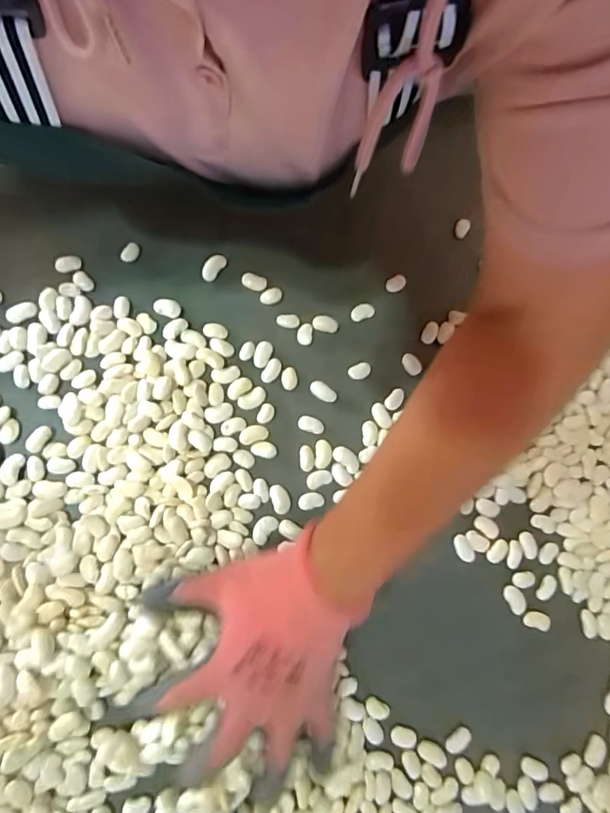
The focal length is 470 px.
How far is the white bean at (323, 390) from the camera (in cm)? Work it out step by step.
Edge pixels: (311, 383), (335, 401)
Physical size ≈ 2.5 cm
Apparent size = √((335 − 311)² + (401 − 383)²) = 30 px
Depth = focal length × physical size / apparent size = 470 × 2.5 / 30 = 39.2 cm
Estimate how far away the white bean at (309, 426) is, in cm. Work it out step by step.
Edge pixels: (298, 421), (324, 429)
Physical size ≈ 2.2 cm
Apparent size = √((324 − 298)² + (429 − 421)²) = 27 px
Depth = focal length × physical size / apparent size = 470 × 2.2 / 27 = 38.3 cm
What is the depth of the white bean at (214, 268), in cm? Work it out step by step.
Edge pixels: (223, 255), (203, 279)
Physical size ≈ 2.6 cm
Apparent size = √((223 − 203)² + (279 − 255)²) = 31 px
Depth = focal length × physical size / apparent size = 470 × 2.6 / 31 = 39.4 cm
